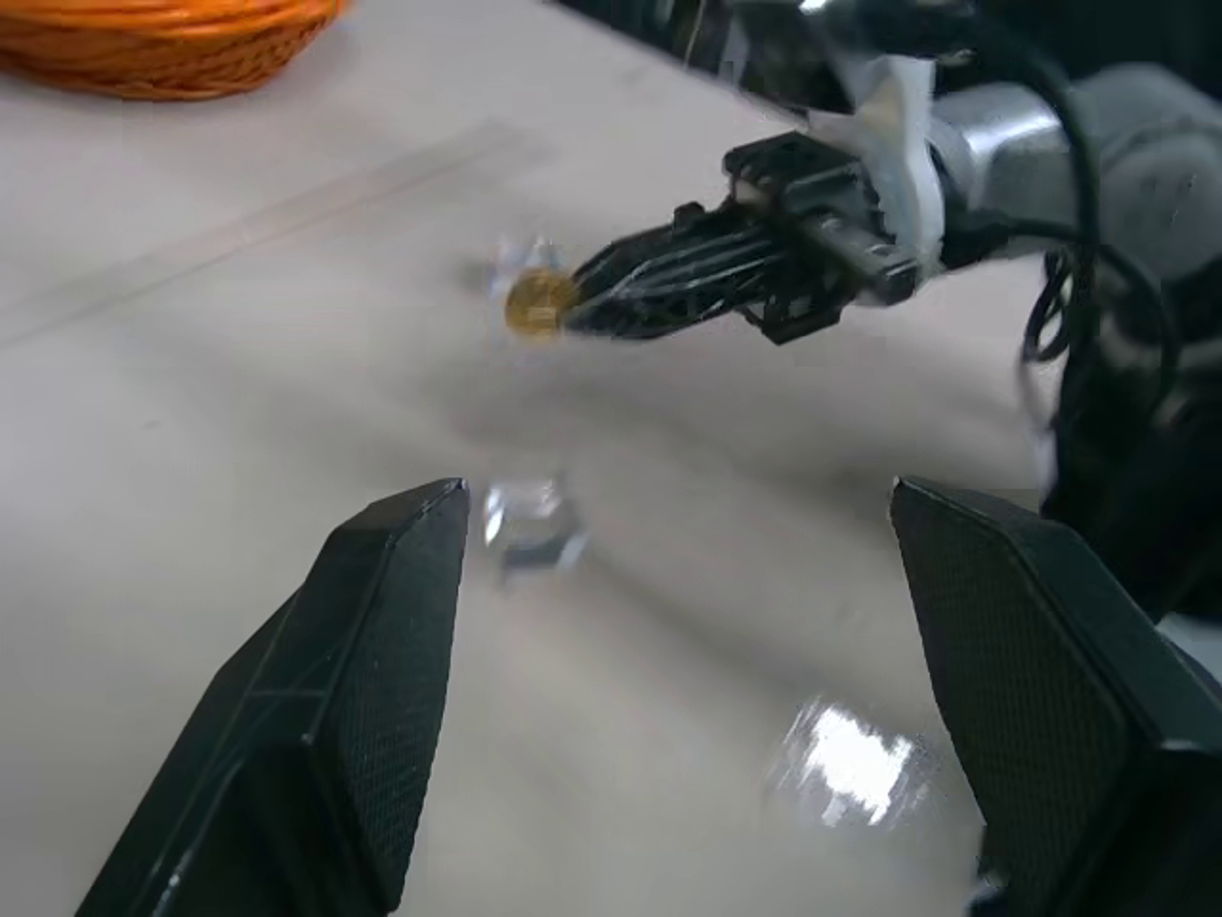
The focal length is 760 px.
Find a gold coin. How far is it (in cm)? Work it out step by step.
Position in the image: (545, 295)
Endpoints: (543, 270), (543, 335)
Size in pixels = 335 - 270 = 65 px
Physical size ≈ 2.2 cm
Depth = focal length · physical size / size in pixels = 760 · 2.2 / 65 = 25.7 cm
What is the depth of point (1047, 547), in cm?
7.0
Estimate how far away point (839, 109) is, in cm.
22.9
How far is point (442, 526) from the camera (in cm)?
9.1
